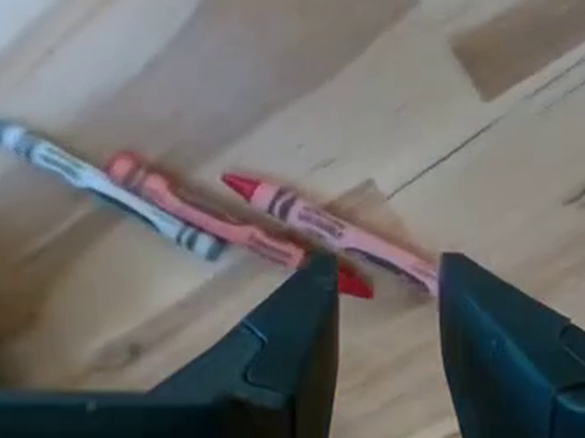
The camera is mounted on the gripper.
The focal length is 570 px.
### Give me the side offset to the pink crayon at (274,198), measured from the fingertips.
3.2 centimetres left.

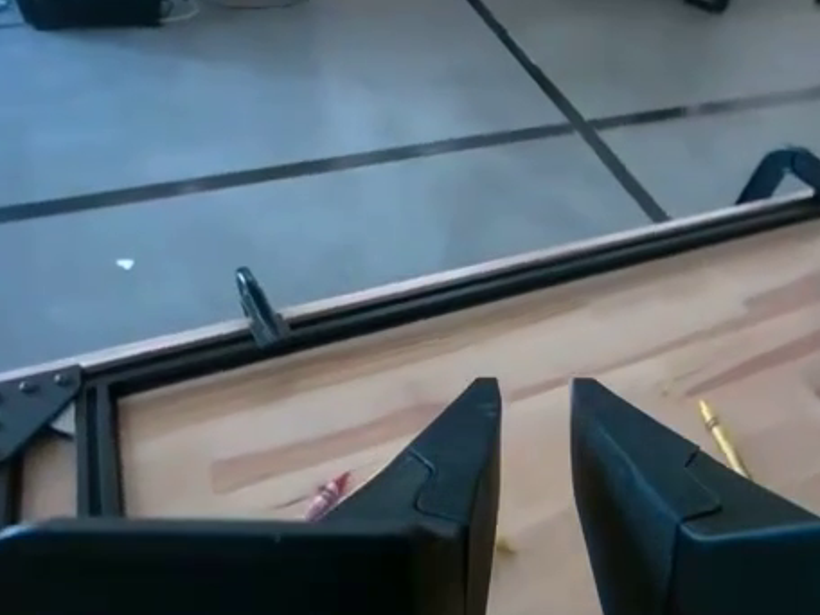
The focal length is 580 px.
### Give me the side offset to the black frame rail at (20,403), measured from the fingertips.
30.9 centimetres left.

